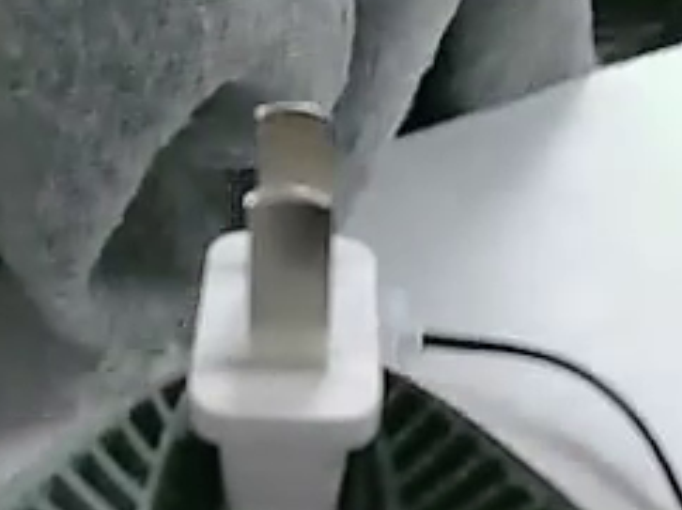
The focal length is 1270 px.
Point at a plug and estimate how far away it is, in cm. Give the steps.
Location: (286, 356)
Opposite edges: (190, 387), (381, 387)
Size in the image = 381 − 190 = 191 px
Physical size ≈ 1.7 cm
Depth = focal length × physical size ÷ size in the image = 1270 × 1.7 ÷ 191 = 11.3 cm
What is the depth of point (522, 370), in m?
0.366
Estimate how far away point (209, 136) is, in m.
0.366
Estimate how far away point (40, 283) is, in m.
0.347
